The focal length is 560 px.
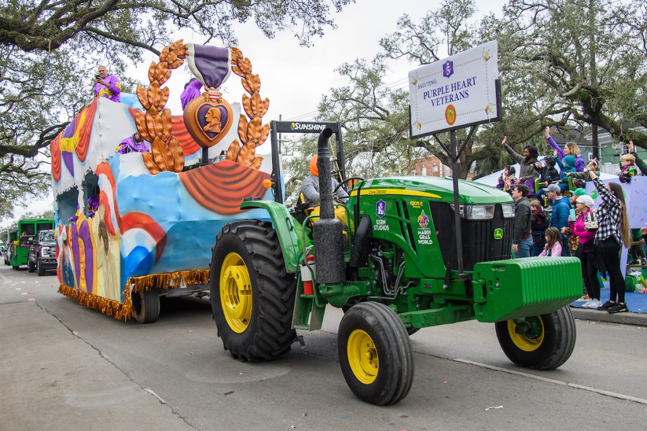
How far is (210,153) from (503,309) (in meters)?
6.59

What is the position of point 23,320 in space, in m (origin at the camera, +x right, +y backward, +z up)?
(-4.86, -9.09, -1.70)

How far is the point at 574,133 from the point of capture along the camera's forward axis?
78.1ft

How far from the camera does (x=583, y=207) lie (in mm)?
8227

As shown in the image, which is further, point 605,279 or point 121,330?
point 605,279

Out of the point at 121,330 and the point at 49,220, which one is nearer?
the point at 121,330

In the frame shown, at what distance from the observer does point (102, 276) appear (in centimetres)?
859

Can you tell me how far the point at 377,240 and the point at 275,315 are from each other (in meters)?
1.24

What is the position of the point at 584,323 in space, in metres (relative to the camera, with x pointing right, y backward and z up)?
(3.55, -7.64, -1.47)

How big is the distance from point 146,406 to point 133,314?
12.9 ft

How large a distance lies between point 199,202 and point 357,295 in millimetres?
3587

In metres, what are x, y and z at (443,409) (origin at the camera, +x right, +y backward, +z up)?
(0.87, -4.09, -1.41)

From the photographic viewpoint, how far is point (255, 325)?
540 centimetres

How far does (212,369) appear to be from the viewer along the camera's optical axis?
5.47 metres

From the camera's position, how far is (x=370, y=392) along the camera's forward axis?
4117 mm

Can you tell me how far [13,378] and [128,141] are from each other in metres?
3.93

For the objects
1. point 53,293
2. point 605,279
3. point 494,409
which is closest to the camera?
point 494,409

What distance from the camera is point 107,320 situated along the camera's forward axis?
8.73 m

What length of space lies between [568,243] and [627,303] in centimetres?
133

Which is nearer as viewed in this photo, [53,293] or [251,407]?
[251,407]

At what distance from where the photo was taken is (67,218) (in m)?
10.9

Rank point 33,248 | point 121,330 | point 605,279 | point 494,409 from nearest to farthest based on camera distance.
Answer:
point 494,409
point 121,330
point 605,279
point 33,248

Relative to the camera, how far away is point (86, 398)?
469cm
